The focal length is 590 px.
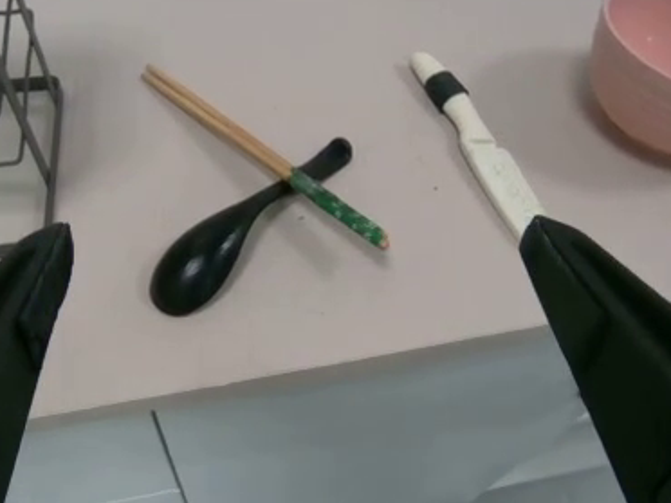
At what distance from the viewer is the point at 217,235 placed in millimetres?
303

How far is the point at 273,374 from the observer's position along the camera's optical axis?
28.7 centimetres

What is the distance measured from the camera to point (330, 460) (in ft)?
1.563

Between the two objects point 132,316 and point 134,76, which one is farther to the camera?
point 134,76

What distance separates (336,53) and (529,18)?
0.176 meters

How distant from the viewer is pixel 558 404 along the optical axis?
1.714ft

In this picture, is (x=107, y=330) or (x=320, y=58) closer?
(x=107, y=330)

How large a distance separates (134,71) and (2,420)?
394 mm

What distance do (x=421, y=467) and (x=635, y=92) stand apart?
0.384 m

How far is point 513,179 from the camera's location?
0.382m

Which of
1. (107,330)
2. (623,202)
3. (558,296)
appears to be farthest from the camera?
(623,202)

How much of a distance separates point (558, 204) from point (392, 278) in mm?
125

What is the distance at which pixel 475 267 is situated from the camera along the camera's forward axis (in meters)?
0.344

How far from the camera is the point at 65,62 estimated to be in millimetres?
429

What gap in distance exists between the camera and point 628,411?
99 mm

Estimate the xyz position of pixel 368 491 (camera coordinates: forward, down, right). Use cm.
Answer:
(61.4, 25.1, 3.3)

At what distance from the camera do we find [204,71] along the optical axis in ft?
1.434

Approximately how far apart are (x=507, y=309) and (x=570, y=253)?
21.7 cm

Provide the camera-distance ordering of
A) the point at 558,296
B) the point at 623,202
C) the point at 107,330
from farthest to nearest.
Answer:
the point at 623,202 → the point at 107,330 → the point at 558,296

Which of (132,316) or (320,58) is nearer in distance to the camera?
(132,316)

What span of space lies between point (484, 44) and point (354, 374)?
316 millimetres

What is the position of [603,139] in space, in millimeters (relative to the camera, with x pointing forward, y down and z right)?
(429, -76, 180)

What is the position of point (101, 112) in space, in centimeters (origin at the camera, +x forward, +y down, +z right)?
(39.7, -9.7, -16.3)
